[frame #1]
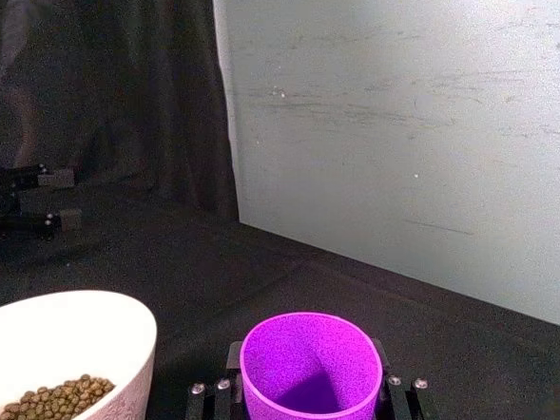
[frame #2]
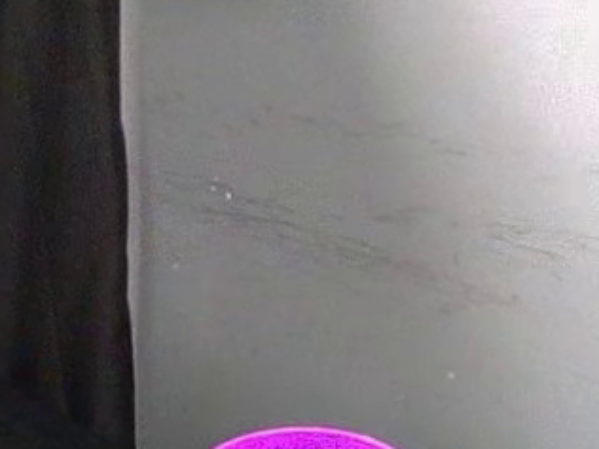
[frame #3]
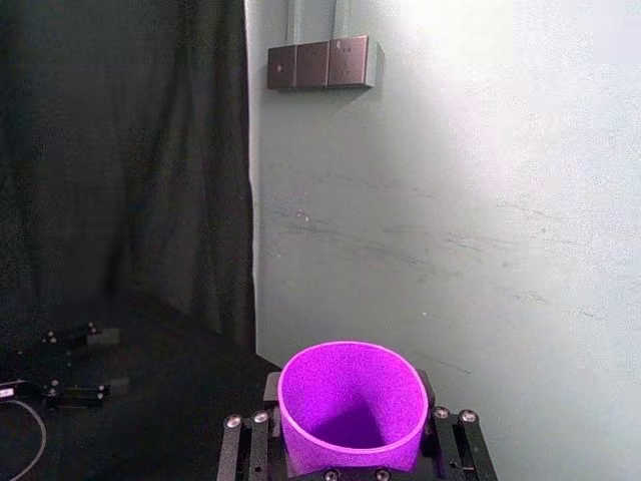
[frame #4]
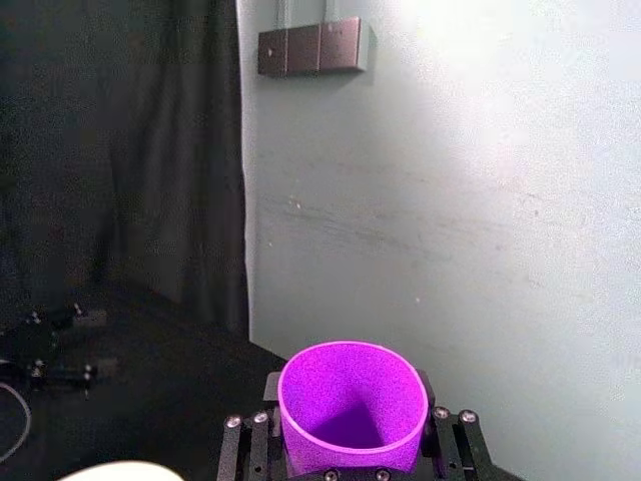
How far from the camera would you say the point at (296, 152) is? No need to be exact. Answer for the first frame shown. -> ~86 centimetres
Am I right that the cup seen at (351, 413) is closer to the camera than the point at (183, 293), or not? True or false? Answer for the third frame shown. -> true
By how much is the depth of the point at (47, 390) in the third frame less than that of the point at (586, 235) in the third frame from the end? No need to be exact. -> 31 centimetres
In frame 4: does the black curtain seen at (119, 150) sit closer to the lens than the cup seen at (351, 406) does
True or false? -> false
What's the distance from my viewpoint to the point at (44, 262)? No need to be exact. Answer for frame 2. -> ~97 centimetres
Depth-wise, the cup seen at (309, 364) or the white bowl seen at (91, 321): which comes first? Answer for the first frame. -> the cup
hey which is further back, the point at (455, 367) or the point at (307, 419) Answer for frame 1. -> the point at (455, 367)
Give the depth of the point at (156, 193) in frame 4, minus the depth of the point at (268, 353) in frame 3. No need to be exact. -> -22 centimetres
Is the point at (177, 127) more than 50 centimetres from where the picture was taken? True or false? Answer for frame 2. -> true
